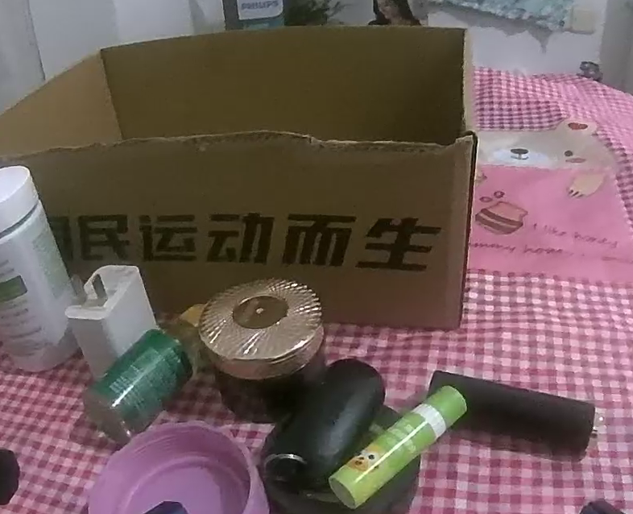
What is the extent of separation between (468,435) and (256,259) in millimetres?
134

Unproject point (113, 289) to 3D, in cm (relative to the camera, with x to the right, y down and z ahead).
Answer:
(-10.0, 1.3, 28.7)

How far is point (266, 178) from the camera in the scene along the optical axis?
0.272 metres

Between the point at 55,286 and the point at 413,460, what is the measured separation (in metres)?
0.204

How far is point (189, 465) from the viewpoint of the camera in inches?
9.61

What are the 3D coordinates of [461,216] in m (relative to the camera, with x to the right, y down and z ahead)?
(0.064, -0.019, 0.265)

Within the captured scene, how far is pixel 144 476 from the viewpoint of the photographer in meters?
0.240

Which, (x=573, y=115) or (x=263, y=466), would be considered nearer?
(x=263, y=466)

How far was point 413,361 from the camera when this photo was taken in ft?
0.944

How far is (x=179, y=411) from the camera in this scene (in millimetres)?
277

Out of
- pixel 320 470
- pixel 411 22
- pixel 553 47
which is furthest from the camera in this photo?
pixel 553 47

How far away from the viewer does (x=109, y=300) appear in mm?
280

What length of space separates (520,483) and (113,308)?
0.658 ft

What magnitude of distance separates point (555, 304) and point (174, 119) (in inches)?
13.23

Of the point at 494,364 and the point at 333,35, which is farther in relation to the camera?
the point at 333,35

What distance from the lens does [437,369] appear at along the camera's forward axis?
281 mm

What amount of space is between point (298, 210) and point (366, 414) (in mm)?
99

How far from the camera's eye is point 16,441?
0.886 feet

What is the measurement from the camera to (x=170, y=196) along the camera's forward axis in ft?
0.942

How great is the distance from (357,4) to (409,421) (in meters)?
1.100

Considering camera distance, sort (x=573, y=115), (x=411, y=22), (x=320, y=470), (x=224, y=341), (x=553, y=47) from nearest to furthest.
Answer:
(x=320, y=470), (x=224, y=341), (x=573, y=115), (x=411, y=22), (x=553, y=47)

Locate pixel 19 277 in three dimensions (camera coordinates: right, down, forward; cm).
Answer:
(-15.0, 0.5, 27.9)

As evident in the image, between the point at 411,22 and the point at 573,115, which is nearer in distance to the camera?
the point at 573,115
